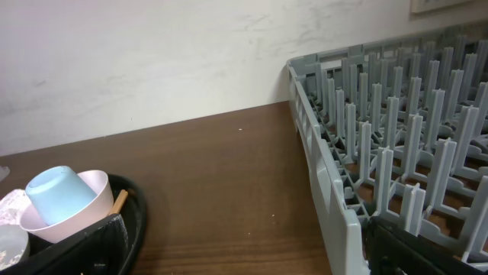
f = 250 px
<question>In the direction the gripper is pointing, how far off is the cup located at (59, 194)? Roughly is fine. Answer in a sentence.</question>
<answer>Counting only the direction the gripper points, the cup located at (59, 194) is ahead of the jaw tips by 191 mm.</answer>
<question>Determine the left-right offset of the cup located at (59, 194) from the fingertips. Roughly is fine. Answer in a sentence.</question>
<answer>The left/right gap between the gripper fingers and the cup located at (59, 194) measures 244 mm to the left.</answer>
<question>lateral/vertical alignment correction for the bowl located at (55, 232)
Roughly is fine. Answer in a sentence.</question>
<answer>The planar move that aligns the end effector with the bowl located at (55, 232) is 242 mm to the left and 173 mm down.</answer>
<question>Along the approach direction, how far must the gripper still advance to reach the bowl located at (55, 232)? Roughly is fine. Answer in a sentence.</question>
<answer>Ignoring sideways offset, the bowl located at (55, 232) is ahead of the fingertips along the gripper's pointing direction by 163 mm.</answer>
